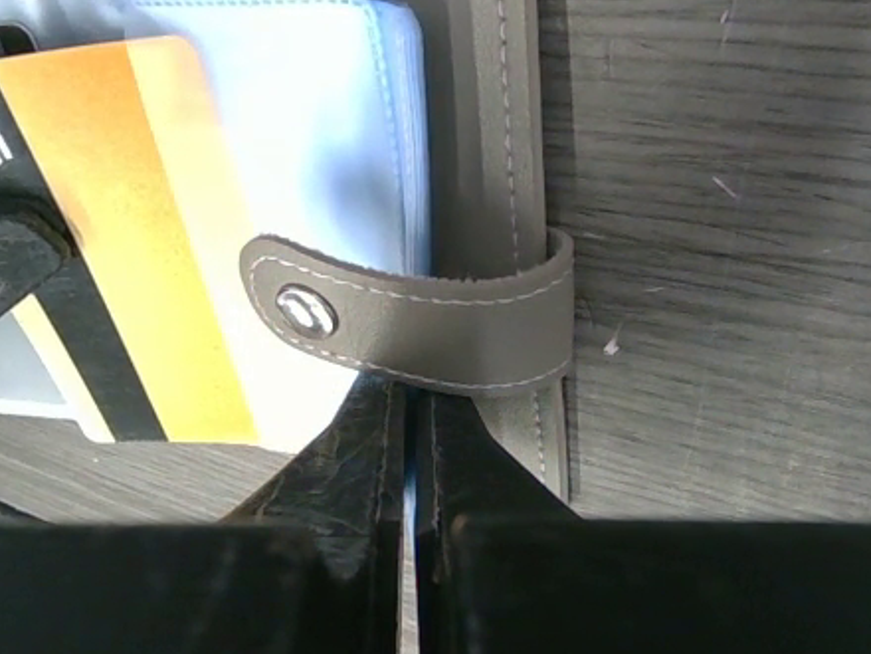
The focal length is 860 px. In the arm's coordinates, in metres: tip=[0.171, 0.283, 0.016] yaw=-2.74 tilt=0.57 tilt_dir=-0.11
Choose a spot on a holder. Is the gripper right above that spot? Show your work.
Holder: at (408, 329)
Going straight down, the gripper lands at: (433, 363)
Error right in the picture ≈ 0.009 m (measured in the arm's xy plane; from this camera angle, the point appears left of the landing spot)
Error up in the picture ≈ 0.028 m
Picture right, in the arm's axes = (cos(yaw), sin(yaw)) = (cos(-2.74), sin(-2.74)) = (-0.920, -0.391)
Picture up, in the arm's axes = (-sin(yaw), cos(yaw)) = (0.391, -0.920)
Move = error right × picture right + error up × picture up = 0.009 × (-0.920, -0.391) + 0.028 × (0.391, -0.920) = (0.003, -0.029) m
Goal = tip + move = (0.171, 0.283) + (0.003, -0.029) = (0.174, 0.254) m
Length of the move = √(0.003² + (-0.029)²) = 0.029 m
Lined up (within 0.02 m)? 0.029 ≥ 0.02, so no
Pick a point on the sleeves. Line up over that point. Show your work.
Sleeves: at (341, 70)
Going straight down, the gripper lands at: (433, 363)
Error right in the picture ≈ -0.010 m
Error up in the picture ≈ 0.056 m
Picture right, in the arm's axes = (cos(yaw), sin(yaw)) = (cos(-2.74), sin(-2.74)) = (-0.920, -0.391)
Picture up, in the arm's axes = (-sin(yaw), cos(yaw)) = (0.391, -0.920)
Move = error right × picture right + error up × picture up = -0.010 × (-0.920, -0.391) + 0.056 × (0.391, -0.920) = (0.031, -0.048) m
Goal = tip + move = (0.171, 0.283) + (0.031, -0.048) = (0.202, 0.235) m
Length of the move = √(0.031² + (-0.048)²) = 0.057 m
Lined up to begin with (within 0.02 m)? 0.057 ≥ 0.02, so no
